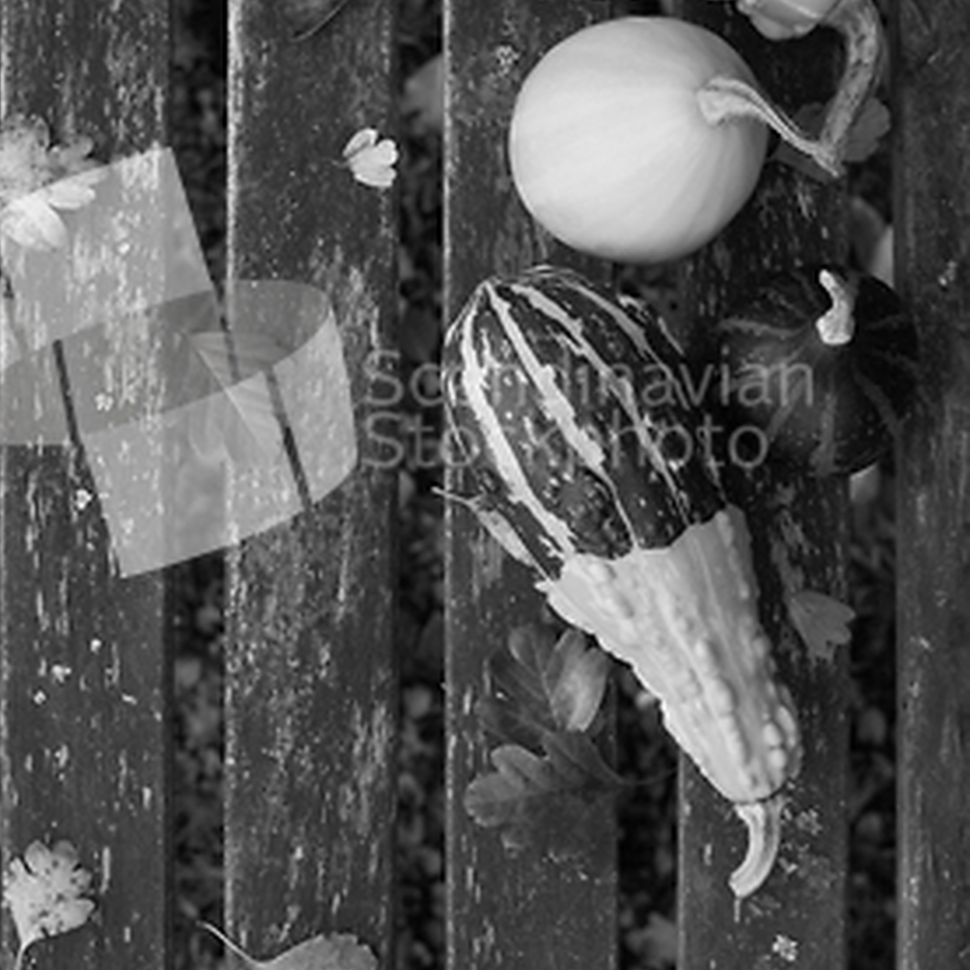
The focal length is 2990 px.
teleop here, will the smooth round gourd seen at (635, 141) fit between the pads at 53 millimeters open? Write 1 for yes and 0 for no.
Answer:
0
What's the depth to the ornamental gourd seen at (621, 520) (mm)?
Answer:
808
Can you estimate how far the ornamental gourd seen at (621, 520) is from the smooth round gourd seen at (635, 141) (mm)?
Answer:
103
